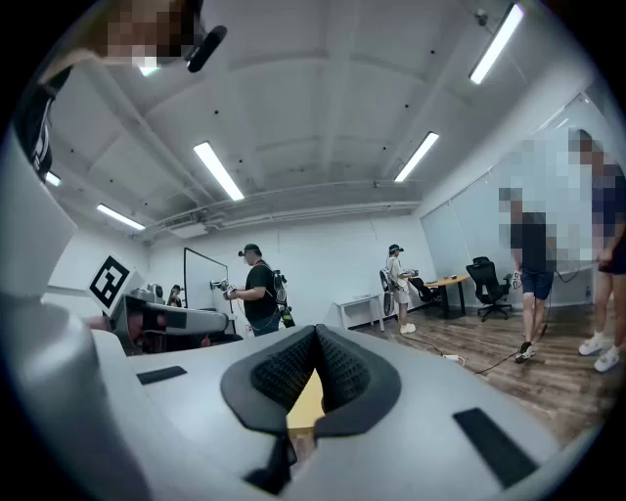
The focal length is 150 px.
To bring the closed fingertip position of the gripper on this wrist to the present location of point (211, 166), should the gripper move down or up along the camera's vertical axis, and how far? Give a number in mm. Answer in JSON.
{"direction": "up", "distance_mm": 1190}

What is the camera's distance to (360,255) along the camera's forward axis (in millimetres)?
3671

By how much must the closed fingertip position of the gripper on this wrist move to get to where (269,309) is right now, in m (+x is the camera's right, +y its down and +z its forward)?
(-0.533, 0.598, 1.482)

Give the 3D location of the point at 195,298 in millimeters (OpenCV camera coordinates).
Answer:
(-1271, 484, 1258)

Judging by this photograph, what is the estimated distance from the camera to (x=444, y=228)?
9.908 feet

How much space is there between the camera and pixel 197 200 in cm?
279.8

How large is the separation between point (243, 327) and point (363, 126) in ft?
16.248

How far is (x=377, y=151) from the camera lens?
3.052 m

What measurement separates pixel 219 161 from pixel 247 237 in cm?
215.7

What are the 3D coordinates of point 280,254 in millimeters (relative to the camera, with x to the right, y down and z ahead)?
(-877, 57, 3485)

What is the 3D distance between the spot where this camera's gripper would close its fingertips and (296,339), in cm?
1.8

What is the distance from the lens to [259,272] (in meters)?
1.623

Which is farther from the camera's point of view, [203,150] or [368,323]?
[368,323]

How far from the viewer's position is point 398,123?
228.5 centimetres

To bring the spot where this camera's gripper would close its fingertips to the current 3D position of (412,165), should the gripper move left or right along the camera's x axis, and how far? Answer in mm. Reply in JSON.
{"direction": "right", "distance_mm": 1869}

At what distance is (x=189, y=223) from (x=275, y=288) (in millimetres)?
2766

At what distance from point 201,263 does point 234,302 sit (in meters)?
1.907

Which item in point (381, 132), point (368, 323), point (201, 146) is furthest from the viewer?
point (368, 323)

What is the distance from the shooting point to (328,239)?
369.0 centimetres

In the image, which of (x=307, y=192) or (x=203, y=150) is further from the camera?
(x=307, y=192)

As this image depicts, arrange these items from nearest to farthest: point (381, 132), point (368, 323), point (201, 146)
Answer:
point (201, 146) → point (381, 132) → point (368, 323)

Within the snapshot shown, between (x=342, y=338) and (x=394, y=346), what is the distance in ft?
0.107

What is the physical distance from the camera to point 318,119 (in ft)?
7.000

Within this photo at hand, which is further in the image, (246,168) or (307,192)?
(307,192)

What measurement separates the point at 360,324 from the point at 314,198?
132.25 inches

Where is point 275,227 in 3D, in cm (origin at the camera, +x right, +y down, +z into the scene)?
(-104.4, -62.9, 362.4)

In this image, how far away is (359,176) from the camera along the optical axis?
3914 mm
